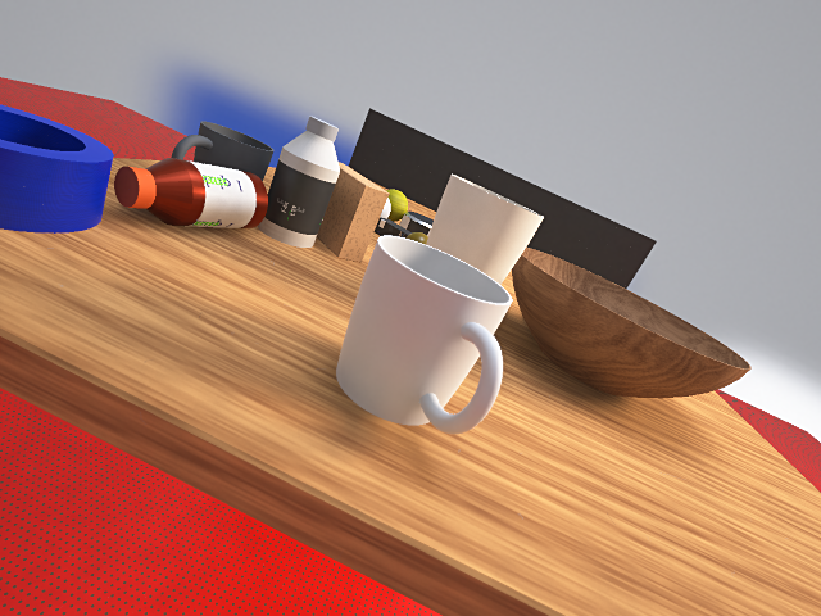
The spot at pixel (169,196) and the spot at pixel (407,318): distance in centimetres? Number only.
23.7
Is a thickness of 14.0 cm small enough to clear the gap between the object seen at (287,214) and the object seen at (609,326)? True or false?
true
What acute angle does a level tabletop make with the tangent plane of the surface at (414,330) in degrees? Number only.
87
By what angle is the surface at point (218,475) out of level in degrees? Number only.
90
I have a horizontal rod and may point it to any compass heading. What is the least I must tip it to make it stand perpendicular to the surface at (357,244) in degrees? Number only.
0
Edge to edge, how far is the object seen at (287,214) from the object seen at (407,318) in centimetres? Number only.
19.1
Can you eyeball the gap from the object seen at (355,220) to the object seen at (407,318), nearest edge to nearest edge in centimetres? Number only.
19.2
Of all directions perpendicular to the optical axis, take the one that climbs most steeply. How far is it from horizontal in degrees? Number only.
71
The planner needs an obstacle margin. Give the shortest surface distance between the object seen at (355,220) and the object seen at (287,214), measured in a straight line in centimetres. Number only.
1.5
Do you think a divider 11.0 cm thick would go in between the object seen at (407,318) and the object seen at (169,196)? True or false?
true
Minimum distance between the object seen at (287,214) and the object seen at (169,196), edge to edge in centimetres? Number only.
1.8
